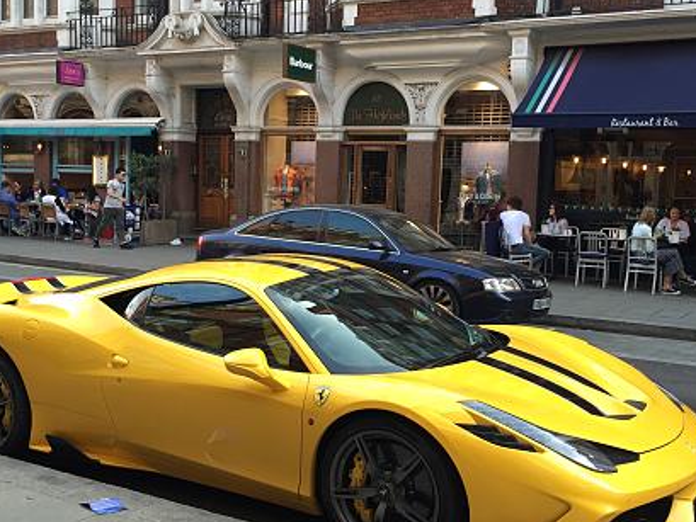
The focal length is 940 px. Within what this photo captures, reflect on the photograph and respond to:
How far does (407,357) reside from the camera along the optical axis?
16.0 ft

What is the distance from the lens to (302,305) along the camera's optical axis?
16.6 ft

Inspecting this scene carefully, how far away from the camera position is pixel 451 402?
4.28m

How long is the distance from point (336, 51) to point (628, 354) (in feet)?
37.6

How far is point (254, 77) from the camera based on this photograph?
2179 centimetres

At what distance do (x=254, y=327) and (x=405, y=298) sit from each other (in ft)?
3.64

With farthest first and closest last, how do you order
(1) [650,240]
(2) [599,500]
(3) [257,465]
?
(1) [650,240], (3) [257,465], (2) [599,500]

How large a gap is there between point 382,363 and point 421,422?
0.57m

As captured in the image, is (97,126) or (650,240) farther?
(97,126)

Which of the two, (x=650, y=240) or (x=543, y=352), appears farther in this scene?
(x=650, y=240)

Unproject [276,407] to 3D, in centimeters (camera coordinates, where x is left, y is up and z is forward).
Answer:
(35, -73, 463)

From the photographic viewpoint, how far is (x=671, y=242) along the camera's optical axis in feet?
53.6

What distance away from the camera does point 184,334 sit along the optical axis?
5194 mm

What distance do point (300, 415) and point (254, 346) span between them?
0.54 m

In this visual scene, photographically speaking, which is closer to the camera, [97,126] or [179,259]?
[179,259]

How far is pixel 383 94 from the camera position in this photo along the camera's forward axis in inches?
800

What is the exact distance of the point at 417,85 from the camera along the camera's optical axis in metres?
19.6

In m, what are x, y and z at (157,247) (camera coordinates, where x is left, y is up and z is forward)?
(4.48, 0.32, 22.06)

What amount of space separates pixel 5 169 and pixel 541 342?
948 inches

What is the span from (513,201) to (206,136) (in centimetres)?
1031

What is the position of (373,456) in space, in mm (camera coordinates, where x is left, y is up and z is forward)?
(-120, -922, 4400)

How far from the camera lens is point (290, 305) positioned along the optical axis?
5042 millimetres

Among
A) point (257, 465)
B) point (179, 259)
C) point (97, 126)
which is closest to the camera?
point (257, 465)
